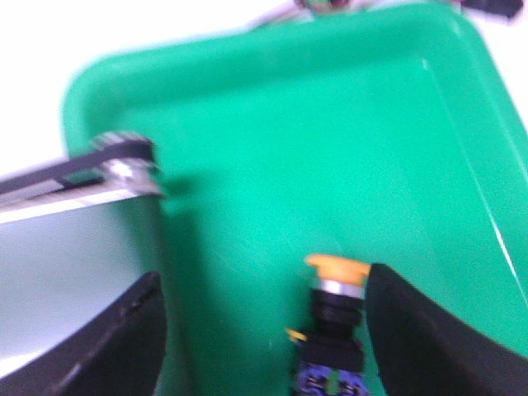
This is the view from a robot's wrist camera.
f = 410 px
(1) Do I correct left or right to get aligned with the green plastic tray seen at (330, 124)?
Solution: right
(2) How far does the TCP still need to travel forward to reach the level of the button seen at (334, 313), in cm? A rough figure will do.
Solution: 7
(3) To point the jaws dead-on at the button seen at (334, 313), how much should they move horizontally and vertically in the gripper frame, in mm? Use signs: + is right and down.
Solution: [33, 59]
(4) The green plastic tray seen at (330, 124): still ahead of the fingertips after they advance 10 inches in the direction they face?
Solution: no
